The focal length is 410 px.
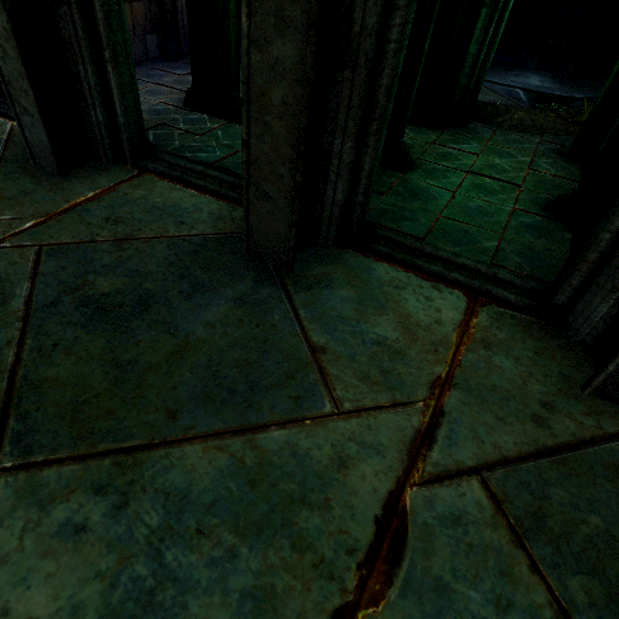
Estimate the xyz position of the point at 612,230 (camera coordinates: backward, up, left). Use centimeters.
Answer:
(-332, 59, -231)

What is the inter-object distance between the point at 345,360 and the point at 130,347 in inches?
66.5

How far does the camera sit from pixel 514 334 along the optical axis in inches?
146

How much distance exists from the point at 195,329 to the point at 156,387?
62 cm

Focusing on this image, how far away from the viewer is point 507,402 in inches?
123

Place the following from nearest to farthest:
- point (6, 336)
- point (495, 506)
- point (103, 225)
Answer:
point (495, 506) → point (6, 336) → point (103, 225)

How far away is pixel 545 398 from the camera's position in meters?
3.19

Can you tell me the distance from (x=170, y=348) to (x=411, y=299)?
2224mm

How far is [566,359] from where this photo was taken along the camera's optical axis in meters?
3.54

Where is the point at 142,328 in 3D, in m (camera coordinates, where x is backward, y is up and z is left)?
(-3.24, -0.16, 1.37)

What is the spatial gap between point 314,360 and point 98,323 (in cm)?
179

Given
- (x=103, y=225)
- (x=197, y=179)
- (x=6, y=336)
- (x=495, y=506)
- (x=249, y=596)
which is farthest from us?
(x=197, y=179)

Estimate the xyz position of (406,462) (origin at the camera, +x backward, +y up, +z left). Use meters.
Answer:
(-2.64, -1.01, -0.63)

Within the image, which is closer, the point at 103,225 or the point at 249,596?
the point at 249,596

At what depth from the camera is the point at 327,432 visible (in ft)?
8.95

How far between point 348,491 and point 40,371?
7.63 feet

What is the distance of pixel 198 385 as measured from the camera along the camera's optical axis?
2.89m

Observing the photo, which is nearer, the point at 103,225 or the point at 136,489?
the point at 136,489

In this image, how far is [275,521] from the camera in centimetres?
225

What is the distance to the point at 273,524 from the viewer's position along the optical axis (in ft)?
7.35

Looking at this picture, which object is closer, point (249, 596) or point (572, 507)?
point (249, 596)

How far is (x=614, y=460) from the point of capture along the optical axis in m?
2.84

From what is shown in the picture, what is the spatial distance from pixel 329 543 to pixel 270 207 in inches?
108
